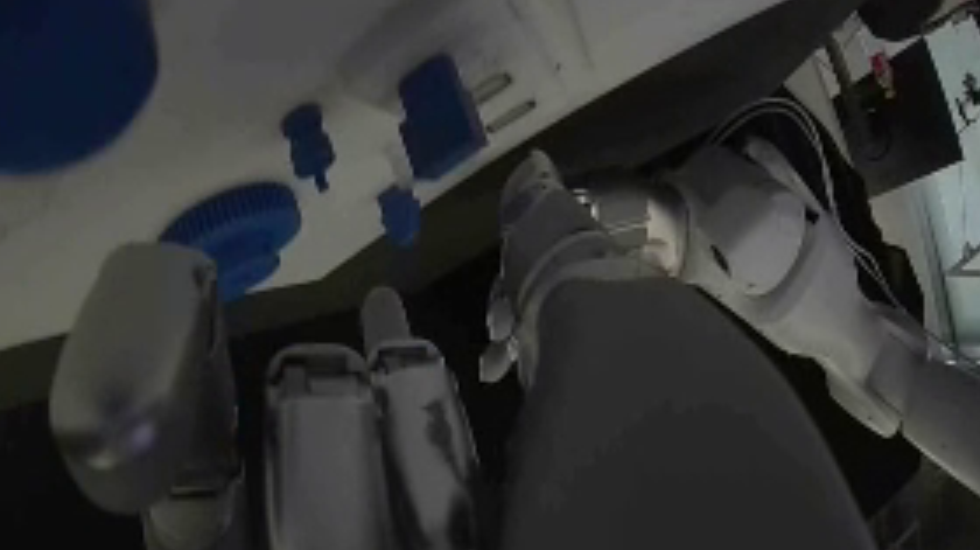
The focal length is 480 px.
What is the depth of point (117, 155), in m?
0.094
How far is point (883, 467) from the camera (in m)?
1.265
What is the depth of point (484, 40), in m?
0.142
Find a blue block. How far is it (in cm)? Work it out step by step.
Position in the image: (439, 117)
Endpoints: (403, 135), (472, 100)
Size in pixels = √((472 - 403)² + (135 - 100)²) = 77 px
Actual size ≈ 2.2 cm
Depth = focal length · actual size / size in pixels = 480 · 2.2 / 77 = 13.7 cm
